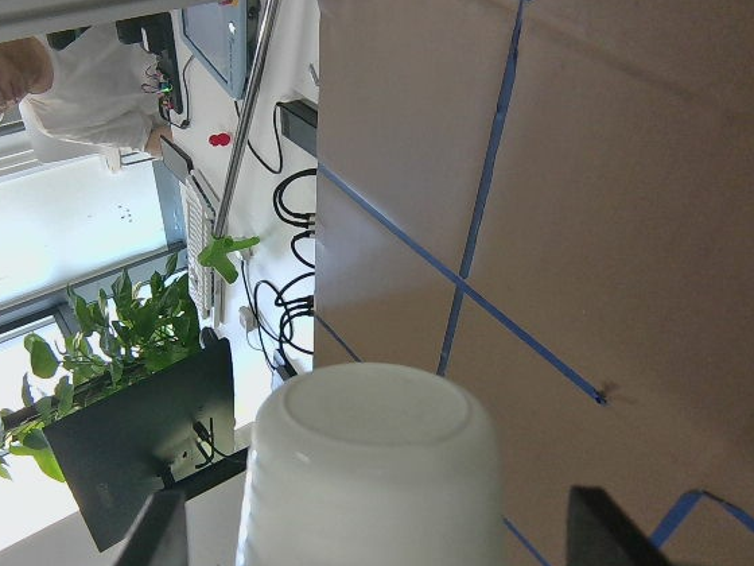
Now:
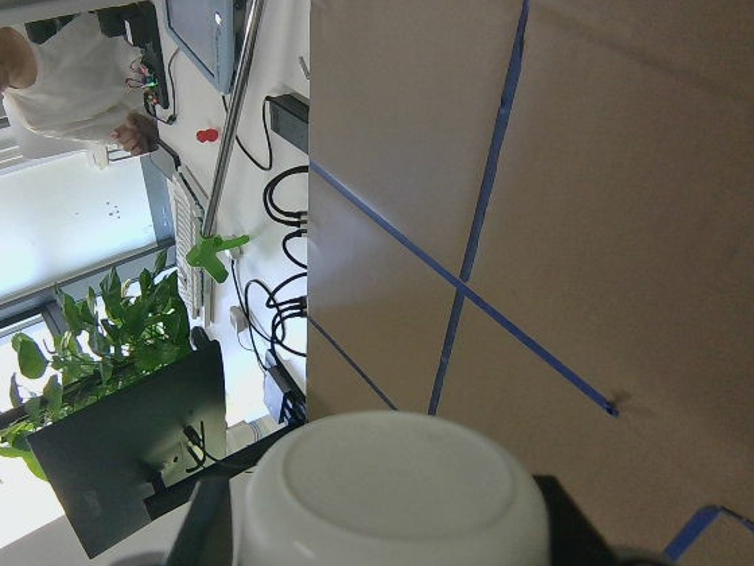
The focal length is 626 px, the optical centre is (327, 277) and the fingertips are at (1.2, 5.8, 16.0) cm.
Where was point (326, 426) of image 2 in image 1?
[321, 373]
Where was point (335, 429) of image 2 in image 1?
[329, 375]
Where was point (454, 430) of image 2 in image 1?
[426, 377]
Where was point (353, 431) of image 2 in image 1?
[343, 377]
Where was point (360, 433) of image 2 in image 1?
[349, 378]
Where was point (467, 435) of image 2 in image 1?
[437, 380]
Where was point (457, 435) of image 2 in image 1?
[428, 381]
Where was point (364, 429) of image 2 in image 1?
[352, 375]
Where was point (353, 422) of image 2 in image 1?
[343, 371]
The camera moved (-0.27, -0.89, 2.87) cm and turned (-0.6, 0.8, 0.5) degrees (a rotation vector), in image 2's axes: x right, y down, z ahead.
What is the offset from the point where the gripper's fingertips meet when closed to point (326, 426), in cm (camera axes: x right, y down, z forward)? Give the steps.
Match in image 1: (321, 373)
Lens distortion: small
With the camera's turn undone = (321, 373) rotated by (0.6, -0.8, -0.5) degrees = (313, 366)
Disparity in y = 366 - 426 = -60 px
Pixels from centre = 366 - 277 = 89 px
Depth = (focal length × move down - pixels from centre × move ahead) / disparity = (626 × (-0.89) - 89 × 2.87) / (-60) = (-557.14 - 255.43) / (-60) = -812.57 / (-60) = 13.5 cm
Right of the camera = (x - centre x) × depth / focal length = (326 - 327) × 13.5 / 626 = 0.0 cm
Down from the camera = (y - centre y) × depth / focal length = (426 - 277) × 13.5 / 626 = 3.2 cm
From the fingertips = (right, down, depth) - fingertips = (0.0, 3.2, 13.5) - (1.2, 5.8, 16.0) = (-1.2, -2.6, -2.5) cm
Would the fingertips close on that exact spot? no
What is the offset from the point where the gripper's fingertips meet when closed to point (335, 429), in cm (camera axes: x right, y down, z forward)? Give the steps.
Match in image 1: (329, 375)
Lens distortion: small
With the camera's turn undone = (329, 375) rotated by (0.6, -0.8, -0.5) degrees = (321, 368)
Disparity in y = 368 - 429 = -61 px
Pixels from centre = 368 - 277 = 91 px
Depth = (focal length × move down - pixels from centre × move ahead) / disparity = (626 × (-0.89) - 91 × 2.87) / (-61) = (-557.14 - 261.17) / (-61) = -818.31 / (-61) = 13.4 cm
Right of the camera = (x - centre x) × depth / focal length = (335 - 327) × 13.4 / 626 = 0.2 cm
Down from the camera = (y - centre y) × depth / focal length = (429 - 277) × 13.4 / 626 = 3.3 cm
From the fingertips = (right, down, depth) - fingertips = (0.2, 3.3, 13.4) - (1.2, 5.8, 16.0) = (-1.0, -2.5, -2.6) cm
Would the fingertips close on that exact spot? no
